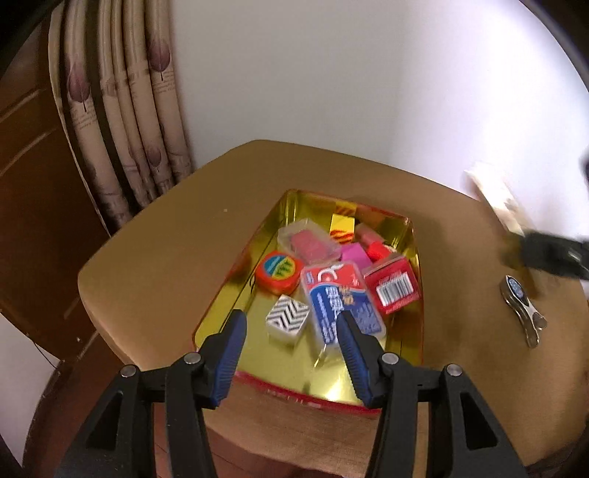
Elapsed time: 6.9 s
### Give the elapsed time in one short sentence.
The elapsed time is 6.9 seconds.

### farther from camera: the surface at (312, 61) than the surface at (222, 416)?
yes

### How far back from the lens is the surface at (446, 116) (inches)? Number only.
13.7

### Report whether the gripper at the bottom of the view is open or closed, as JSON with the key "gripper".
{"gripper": "open"}

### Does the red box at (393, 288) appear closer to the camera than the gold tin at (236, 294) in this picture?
yes

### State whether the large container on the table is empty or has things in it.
Has several things in it

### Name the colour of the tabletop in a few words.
Brown

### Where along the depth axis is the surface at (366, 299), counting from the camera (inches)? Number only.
7.5

